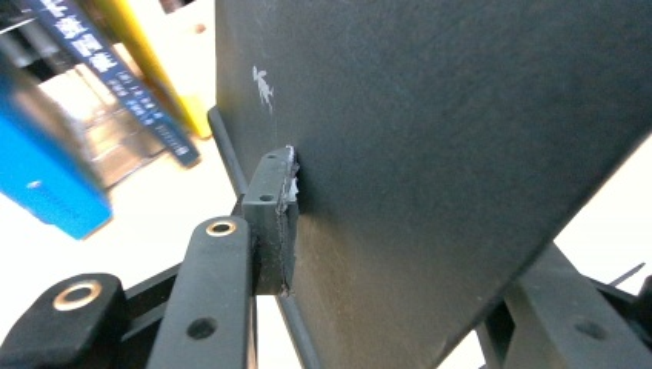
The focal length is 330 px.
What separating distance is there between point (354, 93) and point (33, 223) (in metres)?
0.278

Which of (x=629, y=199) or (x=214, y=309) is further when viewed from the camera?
(x=629, y=199)

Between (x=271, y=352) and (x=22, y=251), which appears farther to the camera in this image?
(x=22, y=251)

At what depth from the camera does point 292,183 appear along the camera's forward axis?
0.094m

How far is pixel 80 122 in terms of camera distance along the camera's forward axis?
0.310 meters

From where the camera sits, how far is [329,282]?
99 mm

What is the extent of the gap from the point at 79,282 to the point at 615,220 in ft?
0.735

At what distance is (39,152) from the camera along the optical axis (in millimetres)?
178

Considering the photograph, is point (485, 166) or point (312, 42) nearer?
point (485, 166)

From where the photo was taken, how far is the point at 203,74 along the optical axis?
0.341 m

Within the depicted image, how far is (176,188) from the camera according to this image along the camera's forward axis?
0.240 meters

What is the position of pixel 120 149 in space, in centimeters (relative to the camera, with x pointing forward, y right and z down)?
(27.4, -16.9, -2.9)

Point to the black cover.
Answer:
(462,139)

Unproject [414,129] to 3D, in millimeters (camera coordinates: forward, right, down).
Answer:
(61, 16, -10)

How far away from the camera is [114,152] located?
27.2cm

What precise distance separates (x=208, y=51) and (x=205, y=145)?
16.7cm

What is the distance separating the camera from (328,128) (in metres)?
0.085

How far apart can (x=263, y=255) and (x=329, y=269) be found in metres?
0.024
